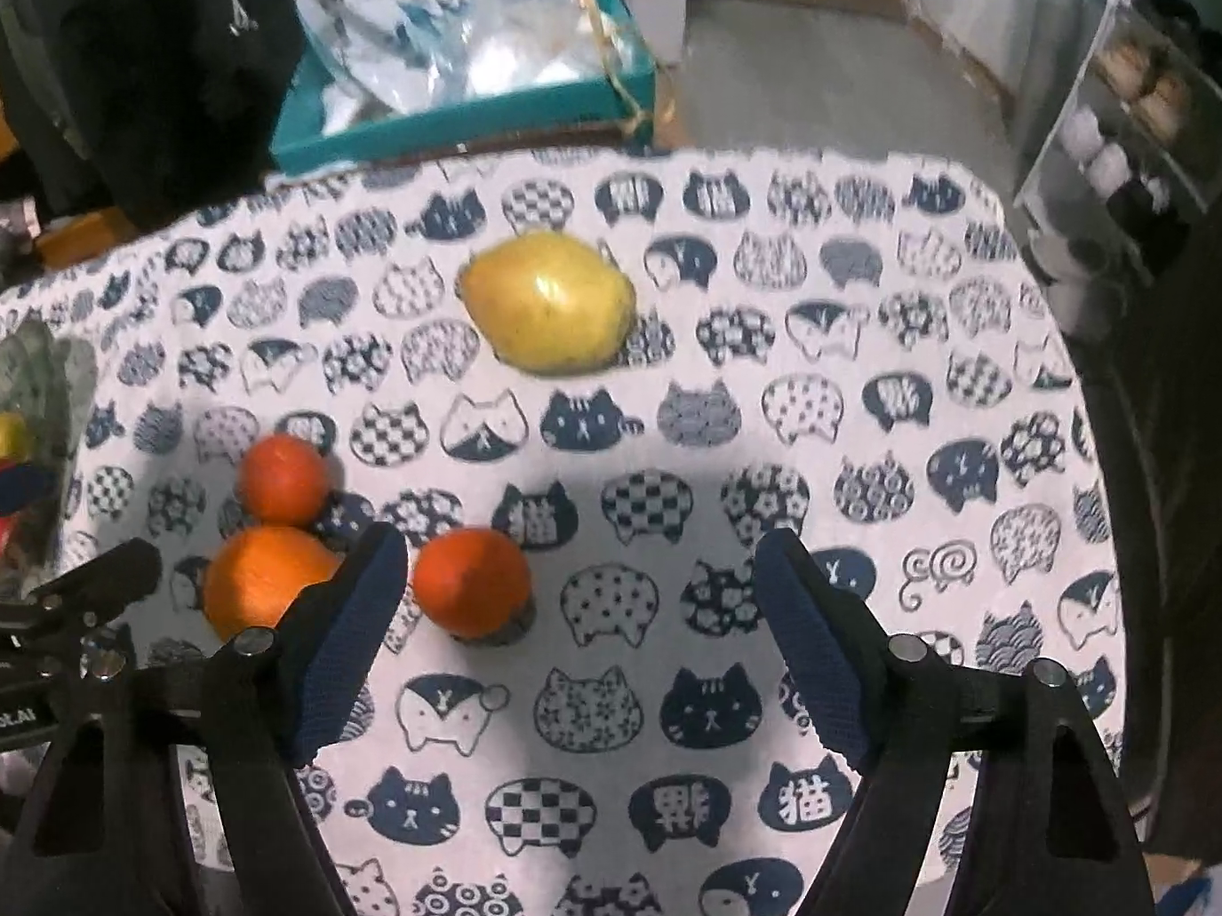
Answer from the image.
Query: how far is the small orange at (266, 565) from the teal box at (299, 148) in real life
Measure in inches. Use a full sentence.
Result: The direct distance between the teal box at (299, 148) and the small orange at (266, 565) works out to 14.9 inches.
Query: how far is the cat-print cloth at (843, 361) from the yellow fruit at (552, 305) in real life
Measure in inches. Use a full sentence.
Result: The direct distance between the yellow fruit at (552, 305) and the cat-print cloth at (843, 361) works out to 5.9 inches.
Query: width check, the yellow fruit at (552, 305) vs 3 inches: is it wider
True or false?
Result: false
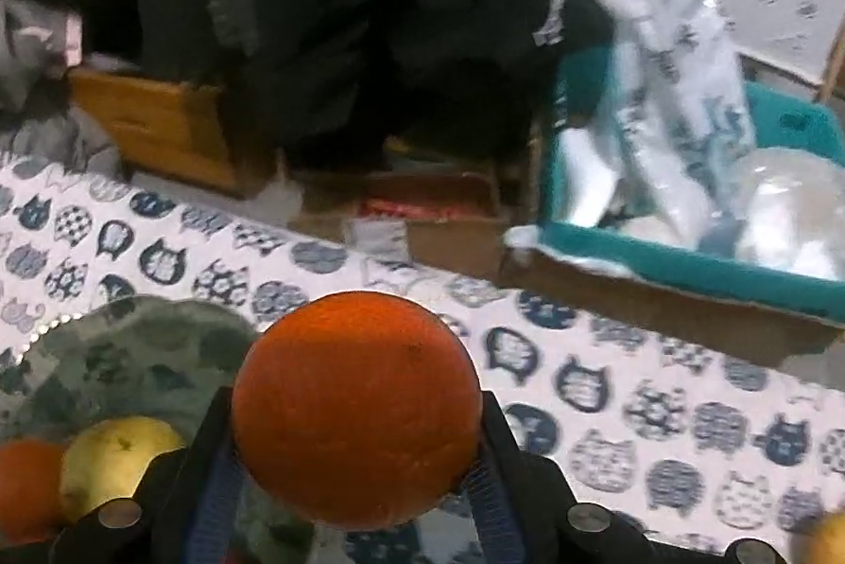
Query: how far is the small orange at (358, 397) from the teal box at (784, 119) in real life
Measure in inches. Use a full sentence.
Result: The direct distance between the teal box at (784, 119) and the small orange at (358, 397) works out to 27.2 inches.
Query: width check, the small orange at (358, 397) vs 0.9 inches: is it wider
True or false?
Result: true
